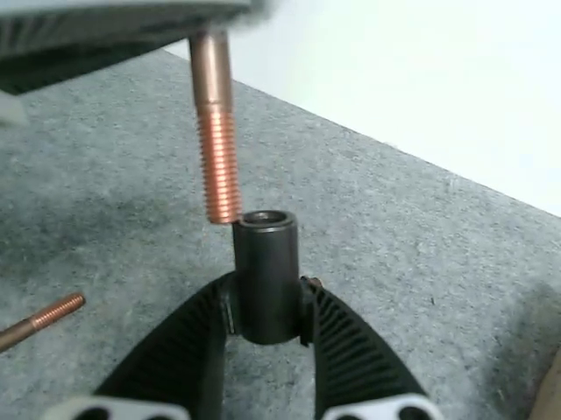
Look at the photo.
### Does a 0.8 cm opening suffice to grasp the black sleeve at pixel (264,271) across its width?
no

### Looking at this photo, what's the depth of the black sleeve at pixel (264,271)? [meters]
0.111 m

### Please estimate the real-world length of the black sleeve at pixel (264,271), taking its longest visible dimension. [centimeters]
4.0 cm

